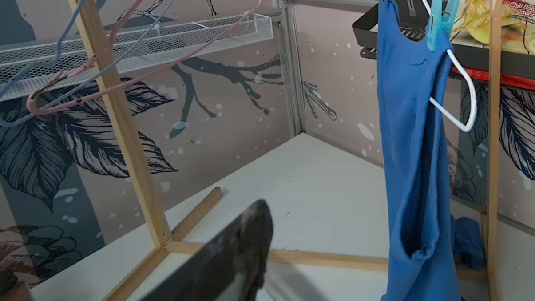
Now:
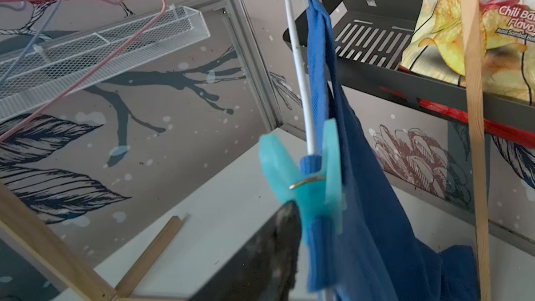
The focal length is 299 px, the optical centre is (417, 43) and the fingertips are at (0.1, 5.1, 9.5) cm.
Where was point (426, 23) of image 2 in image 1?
[458, 20]
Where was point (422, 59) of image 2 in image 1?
[457, 37]
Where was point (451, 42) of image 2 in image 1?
[477, 26]
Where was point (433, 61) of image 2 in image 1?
[465, 38]
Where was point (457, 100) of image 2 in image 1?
[482, 60]
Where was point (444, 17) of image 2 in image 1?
[471, 15]
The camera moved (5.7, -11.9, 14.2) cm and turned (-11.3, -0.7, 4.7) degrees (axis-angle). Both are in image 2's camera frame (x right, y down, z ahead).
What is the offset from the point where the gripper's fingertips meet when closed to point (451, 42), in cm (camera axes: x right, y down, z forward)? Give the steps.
In image 1: (477, 26)
Lens distortion: small
With the camera's turn undone = (477, 26) rotated by (11.3, 0.7, -4.7) degrees = (479, -40)
Shift in y = -40 - 42 = -82 px
Pixels from centre = -40 - 43 = -83 px
Depth = (focal length × move down - pixels from centre × move ahead) / shift = (299 × (-11.9) - (-83) × 14.2) / (-82) = (-3558.1 - (-1178.6)) / (-82) = -2379.5 / (-82) = 29.0 cm
Right of the camera = (x - centre x) × depth / focal length = (451 - 417) × 29.0 / 299 = 3.3 cm
Down from the camera = (y - centre y) × depth / focal length = (42 - 43) × 29.0 / 299 = -0.1 cm
From the fingertips = (right, down, depth) - fingertips = (3.3, -0.1, 29.0) - (0.1, 5.1, 9.5) = (3.2, -5.2, 19.5) cm
Between the fingers? no
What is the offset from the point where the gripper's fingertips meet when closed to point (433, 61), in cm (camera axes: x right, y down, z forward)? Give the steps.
In image 1: (465, 38)
Lens distortion: small
With the camera's turn undone = (465, 38) rotated by (11.3, 0.7, -4.7) degrees = (467, -26)
Shift in y = -26 - 61 = -87 px
Pixels from centre = -26 - 43 = -69 px
Depth = (focal length × move down - pixels from centre × move ahead) / shift = (299 × (-11.9) - (-69) × 14.2) / (-87) = (-3558.1 - (-979.8)) / (-87) = -2578.3 / (-87) = 29.6 cm
Right of the camera ≈ 1.6 cm
Down from the camera ≈ 1.6 cm
From the fingertips = (right, down, depth) - fingertips = (1.6, 1.6, 29.6) - (0.1, 5.1, 9.5) = (1.5, -3.5, 20.1) cm
Between the fingers? no
